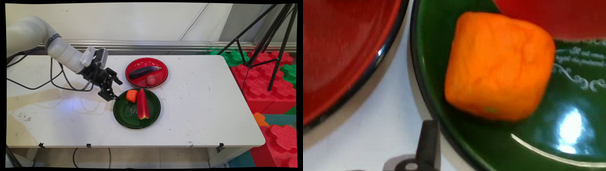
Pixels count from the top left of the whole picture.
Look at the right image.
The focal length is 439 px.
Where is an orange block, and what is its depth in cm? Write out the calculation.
Position in the image: (498, 66)
Edge pixels: (449, 56), (549, 79)
Size in pixels = √((549 - 449)² + (79 - 56)²) = 103 px
Physical size ≈ 5.7 cm
Depth = focal length × physical size / size in pixels = 439 × 5.7 / 103 = 24.3 cm
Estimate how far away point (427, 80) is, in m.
0.26
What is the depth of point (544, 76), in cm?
23.8
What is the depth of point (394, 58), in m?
0.30
